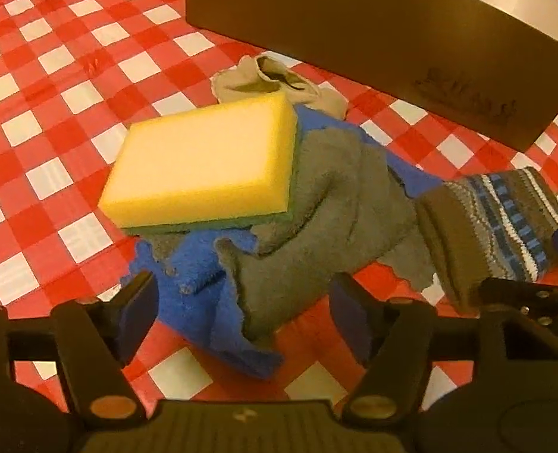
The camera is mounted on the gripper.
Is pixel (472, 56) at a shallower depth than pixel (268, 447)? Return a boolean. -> False
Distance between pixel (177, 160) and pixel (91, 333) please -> 16.3 cm.
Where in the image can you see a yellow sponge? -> (204, 163)
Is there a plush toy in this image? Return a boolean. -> False
